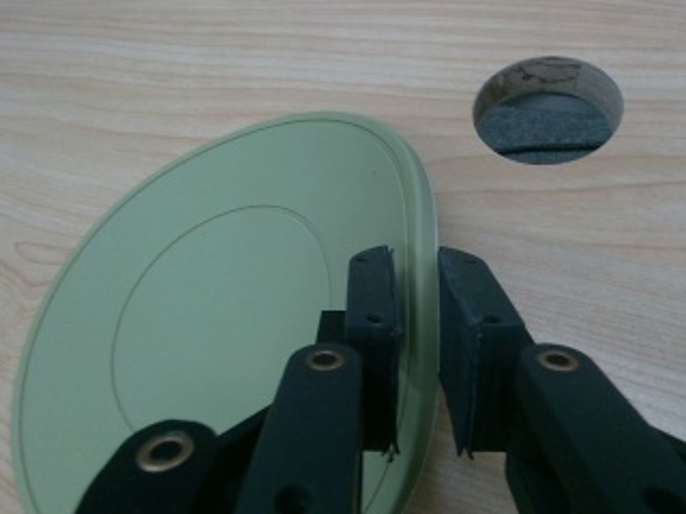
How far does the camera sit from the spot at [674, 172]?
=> 13.6 centimeters
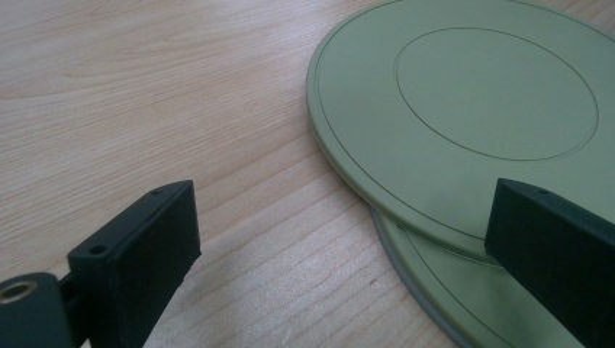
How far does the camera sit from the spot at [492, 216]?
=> 8.7 centimeters
